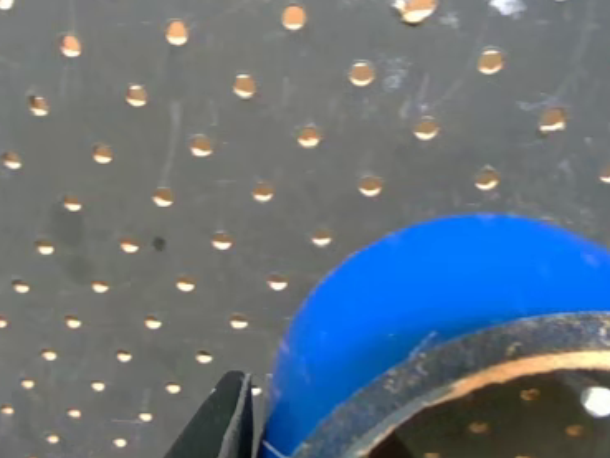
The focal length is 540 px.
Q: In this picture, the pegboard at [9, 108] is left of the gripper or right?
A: Left.
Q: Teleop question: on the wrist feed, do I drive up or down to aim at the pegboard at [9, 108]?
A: Up.
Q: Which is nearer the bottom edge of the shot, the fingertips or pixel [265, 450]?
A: Pixel [265, 450].
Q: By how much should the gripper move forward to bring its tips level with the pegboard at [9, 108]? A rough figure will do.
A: 6 cm.
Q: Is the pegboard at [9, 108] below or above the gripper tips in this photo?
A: Above.
